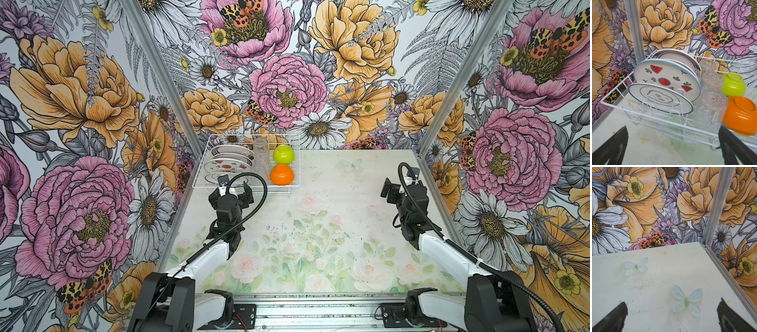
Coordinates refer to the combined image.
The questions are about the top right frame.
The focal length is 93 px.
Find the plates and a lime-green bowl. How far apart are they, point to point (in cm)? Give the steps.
Plates: pixel (659, 100), depth ≈ 27.9 cm
Lime-green bowl: pixel (733, 84), depth ≈ 35.1 cm
Offset in the image plane ≈ 27.4 cm
Depth offset = 35.1 − 27.9 = 7.2 cm
Distance = √(offset in the image plane² + depth offset²) = √(27.4² + 7.2²) = 28.3 cm
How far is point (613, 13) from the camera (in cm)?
34.1
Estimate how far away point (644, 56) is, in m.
0.535
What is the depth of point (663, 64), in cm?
21.8
